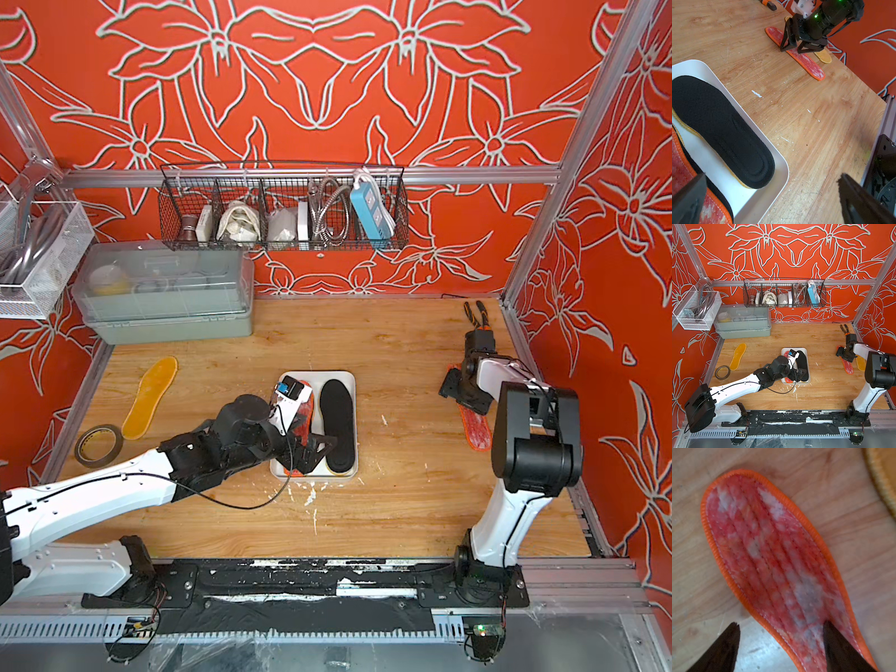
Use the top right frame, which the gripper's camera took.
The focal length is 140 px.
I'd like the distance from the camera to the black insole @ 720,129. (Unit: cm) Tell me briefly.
The camera is separated from the black insole @ 720,129 by 24 centimetres.

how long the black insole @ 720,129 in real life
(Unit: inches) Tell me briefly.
The maximum extent of the black insole @ 720,129 is roughly 9 inches.

